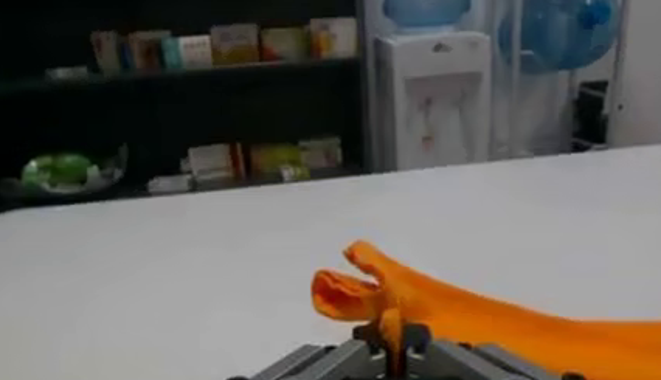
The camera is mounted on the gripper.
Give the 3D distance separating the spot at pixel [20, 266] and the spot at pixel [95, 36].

1.39 meters

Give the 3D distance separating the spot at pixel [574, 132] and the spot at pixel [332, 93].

0.94 meters

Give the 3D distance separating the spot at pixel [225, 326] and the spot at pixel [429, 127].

1.26 meters

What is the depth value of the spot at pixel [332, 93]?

1.80 meters

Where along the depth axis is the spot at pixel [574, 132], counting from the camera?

1.90 meters

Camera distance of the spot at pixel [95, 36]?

1.69 meters

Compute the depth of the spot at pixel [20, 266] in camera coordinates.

0.50 meters

